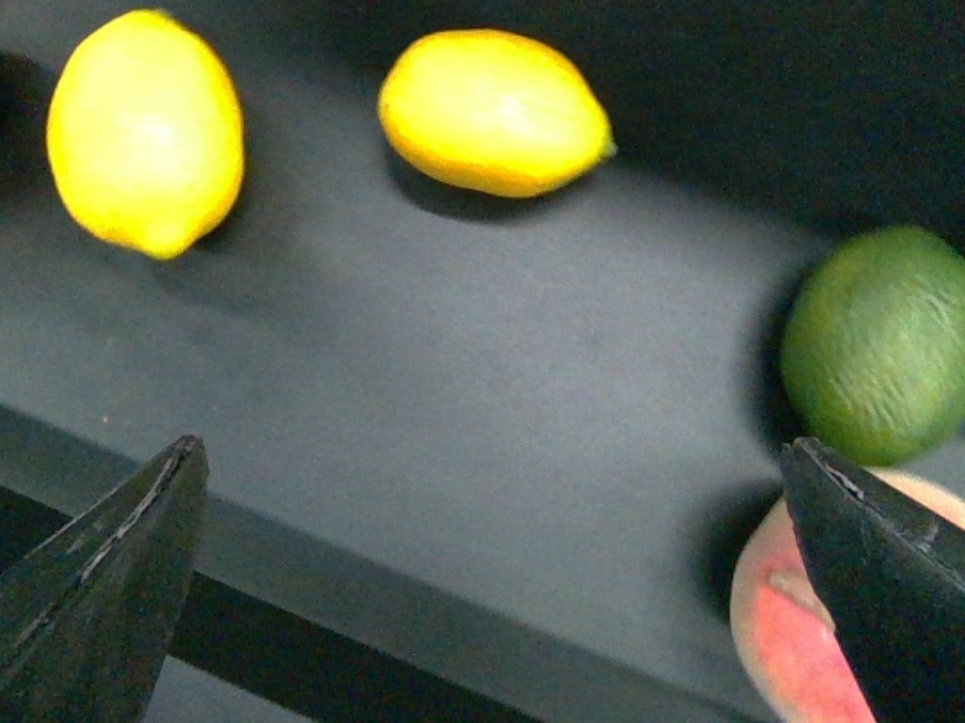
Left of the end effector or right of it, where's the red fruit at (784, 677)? right
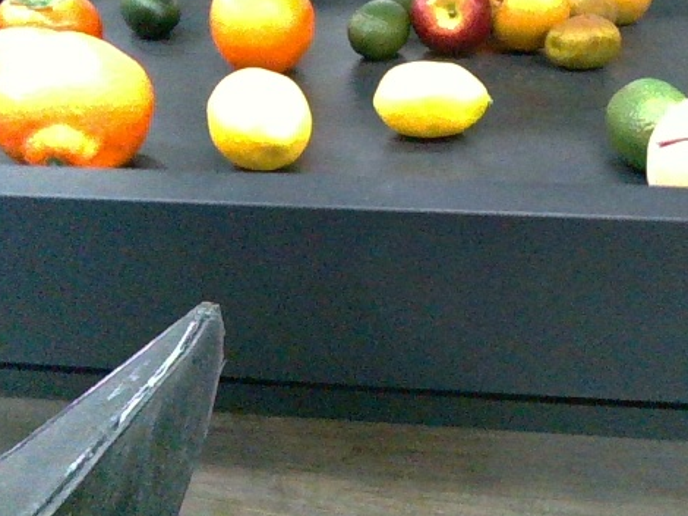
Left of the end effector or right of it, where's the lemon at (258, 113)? left
